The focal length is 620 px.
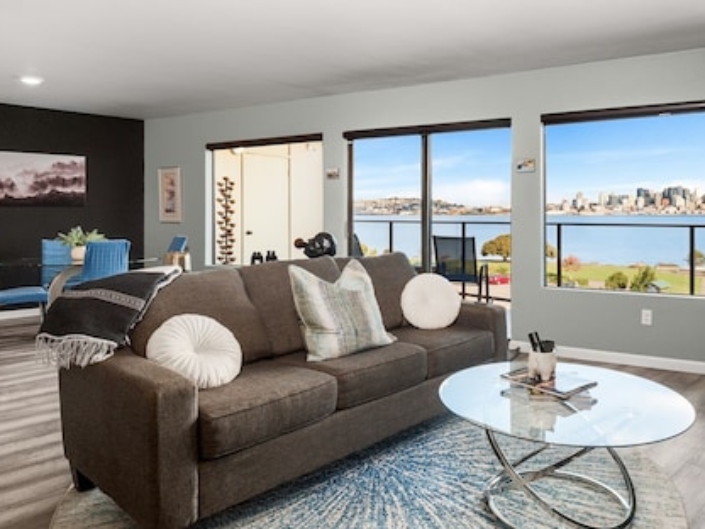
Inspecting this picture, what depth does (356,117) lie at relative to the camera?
6.46 metres

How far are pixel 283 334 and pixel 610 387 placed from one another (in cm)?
162

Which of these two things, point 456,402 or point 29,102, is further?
point 29,102

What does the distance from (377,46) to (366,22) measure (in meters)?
0.58

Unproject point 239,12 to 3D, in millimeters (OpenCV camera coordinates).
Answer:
(-716, -1619, 3965)

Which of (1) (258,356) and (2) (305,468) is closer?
(2) (305,468)

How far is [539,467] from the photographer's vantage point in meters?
2.88

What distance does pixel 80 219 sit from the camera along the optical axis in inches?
322

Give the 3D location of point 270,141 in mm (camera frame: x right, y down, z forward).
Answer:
(-953, -1456, 7334)

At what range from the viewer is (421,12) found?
3816 mm

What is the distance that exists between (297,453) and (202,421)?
0.49 meters

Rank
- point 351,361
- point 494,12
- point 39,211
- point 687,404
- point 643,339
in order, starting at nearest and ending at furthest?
point 687,404, point 351,361, point 494,12, point 643,339, point 39,211

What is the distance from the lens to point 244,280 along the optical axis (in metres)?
3.36

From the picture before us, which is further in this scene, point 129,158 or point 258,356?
point 129,158

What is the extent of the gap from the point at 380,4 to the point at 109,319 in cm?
240

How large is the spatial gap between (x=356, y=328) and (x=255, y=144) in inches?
190

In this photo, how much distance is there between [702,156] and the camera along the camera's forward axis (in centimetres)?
527

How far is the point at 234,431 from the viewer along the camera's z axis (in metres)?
2.34

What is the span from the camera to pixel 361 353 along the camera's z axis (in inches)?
125

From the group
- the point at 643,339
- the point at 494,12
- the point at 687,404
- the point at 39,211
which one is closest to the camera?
the point at 687,404

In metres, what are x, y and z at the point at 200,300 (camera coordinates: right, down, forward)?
(-0.71, 0.17, 3.05)

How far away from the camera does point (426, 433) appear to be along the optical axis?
3.40m

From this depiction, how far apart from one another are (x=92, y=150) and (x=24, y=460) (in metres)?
5.83
